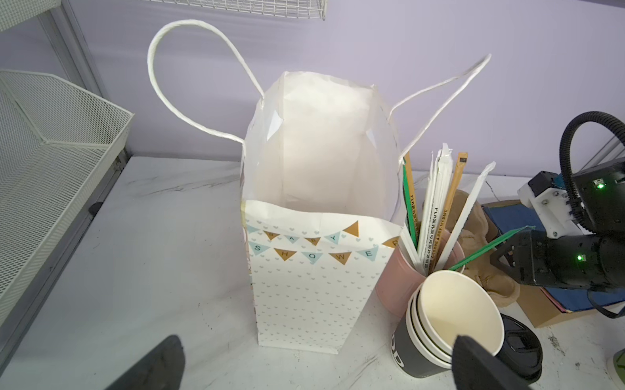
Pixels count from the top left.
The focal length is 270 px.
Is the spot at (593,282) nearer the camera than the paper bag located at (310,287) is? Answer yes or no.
no

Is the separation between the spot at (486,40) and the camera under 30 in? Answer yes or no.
yes

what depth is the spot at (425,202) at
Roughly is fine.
around 36 cm

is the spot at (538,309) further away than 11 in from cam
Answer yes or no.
yes

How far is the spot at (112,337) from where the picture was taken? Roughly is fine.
around 35 cm

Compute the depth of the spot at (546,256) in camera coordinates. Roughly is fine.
around 33 cm

